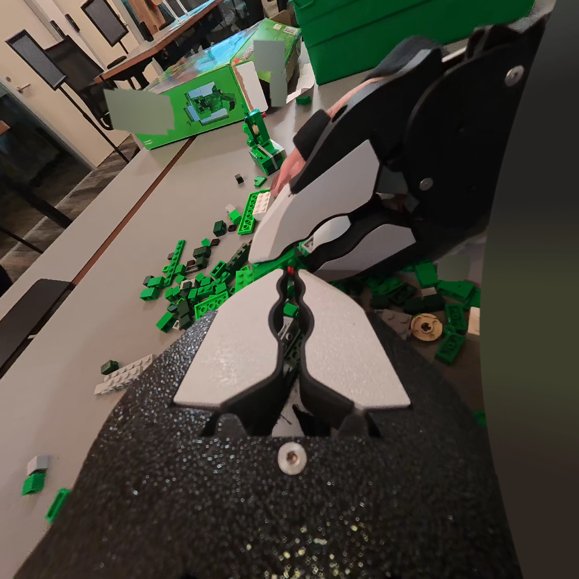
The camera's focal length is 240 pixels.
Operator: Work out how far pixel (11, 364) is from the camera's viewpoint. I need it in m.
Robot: Estimated at 0.277 metres.
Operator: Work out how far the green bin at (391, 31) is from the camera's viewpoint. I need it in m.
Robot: Estimated at 0.324 metres.
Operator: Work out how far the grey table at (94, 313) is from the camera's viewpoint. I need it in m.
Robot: Estimated at 0.269 metres.
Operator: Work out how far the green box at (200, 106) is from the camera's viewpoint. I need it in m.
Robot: Estimated at 0.423 metres.
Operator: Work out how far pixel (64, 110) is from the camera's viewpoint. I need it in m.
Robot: Estimated at 2.965 metres.
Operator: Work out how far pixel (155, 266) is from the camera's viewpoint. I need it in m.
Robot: Estimated at 0.279 metres.
